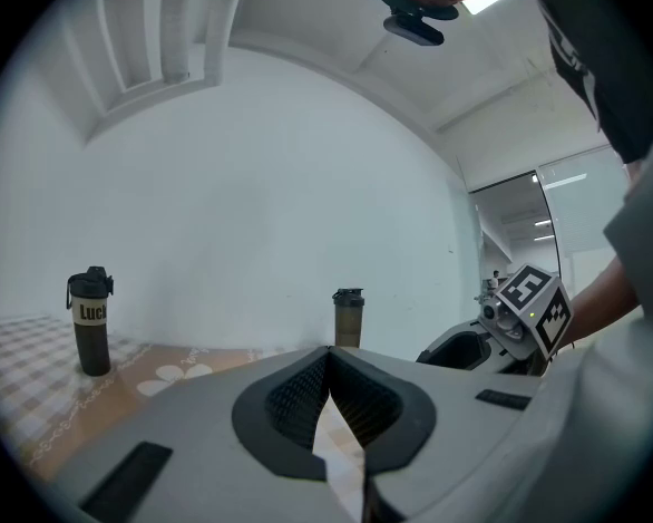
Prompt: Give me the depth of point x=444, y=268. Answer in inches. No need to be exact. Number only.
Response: 45

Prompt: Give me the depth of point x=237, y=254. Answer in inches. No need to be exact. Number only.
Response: 21

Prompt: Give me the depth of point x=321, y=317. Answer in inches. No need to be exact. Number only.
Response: 25

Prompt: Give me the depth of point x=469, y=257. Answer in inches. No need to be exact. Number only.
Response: 58

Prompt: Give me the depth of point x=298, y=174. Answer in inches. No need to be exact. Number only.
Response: 26

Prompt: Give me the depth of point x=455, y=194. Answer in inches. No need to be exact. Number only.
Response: 59

